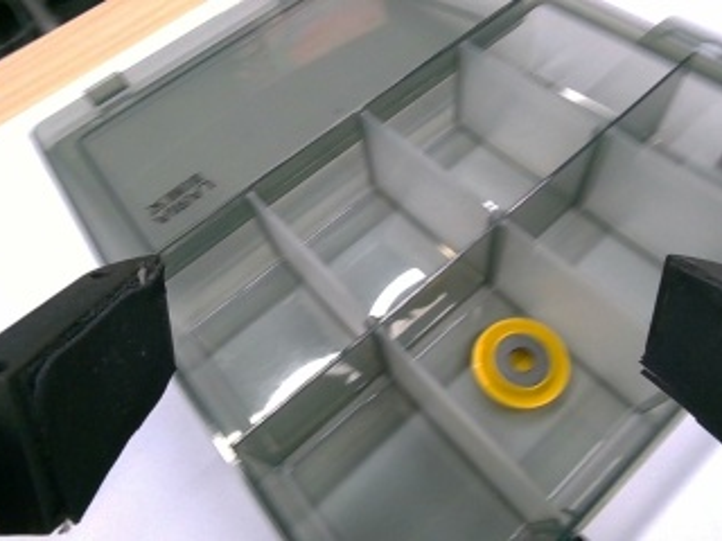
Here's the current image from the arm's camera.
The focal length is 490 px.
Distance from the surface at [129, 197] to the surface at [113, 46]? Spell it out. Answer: Sixteen centimetres.
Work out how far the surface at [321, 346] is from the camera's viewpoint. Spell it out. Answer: Seventeen centimetres.
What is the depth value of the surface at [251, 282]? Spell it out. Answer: Nineteen centimetres.
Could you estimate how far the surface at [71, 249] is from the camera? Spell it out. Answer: Twenty-one centimetres.
